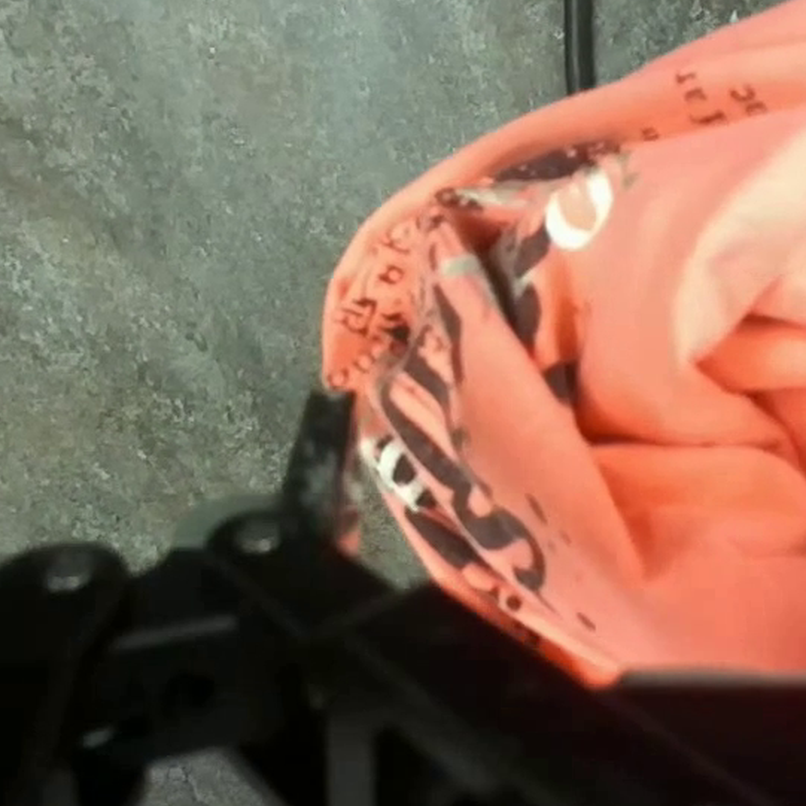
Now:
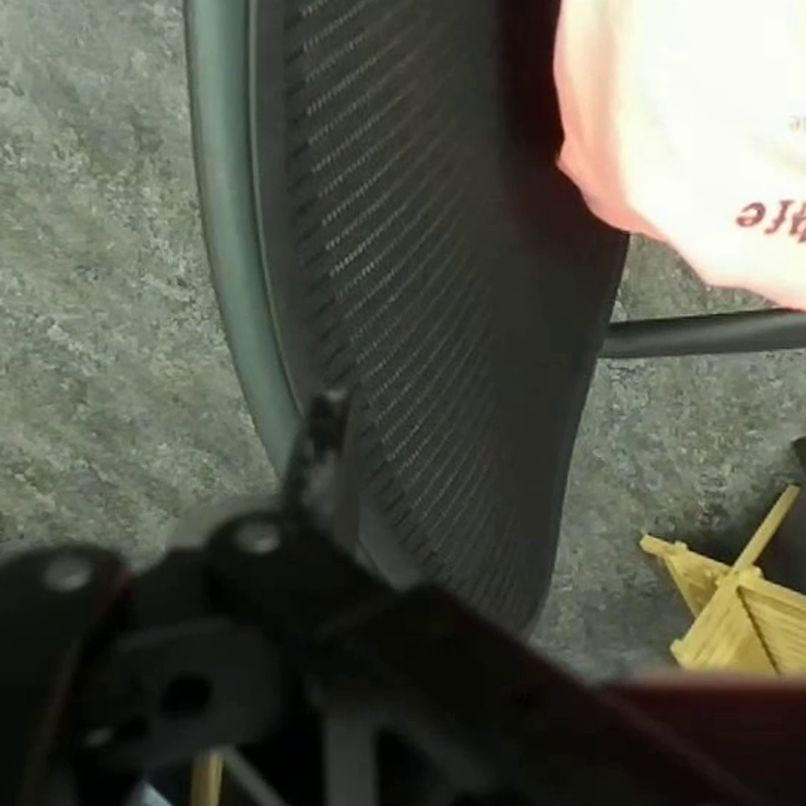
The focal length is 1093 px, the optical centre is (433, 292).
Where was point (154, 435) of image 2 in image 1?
hidden
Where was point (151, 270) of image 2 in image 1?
hidden
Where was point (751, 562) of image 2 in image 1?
out of view
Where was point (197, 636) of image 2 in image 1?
on the gripper
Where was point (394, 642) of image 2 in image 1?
on the gripper
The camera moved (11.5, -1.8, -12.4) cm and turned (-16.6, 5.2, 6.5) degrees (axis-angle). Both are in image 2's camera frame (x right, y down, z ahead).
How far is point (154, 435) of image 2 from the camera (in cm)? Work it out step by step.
Same point in image 1: hidden, so can't triangulate
Depth ≈ 177.8 cm
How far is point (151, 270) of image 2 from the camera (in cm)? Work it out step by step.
Same point in image 1: hidden, so can't triangulate
Depth ≈ 157.1 cm
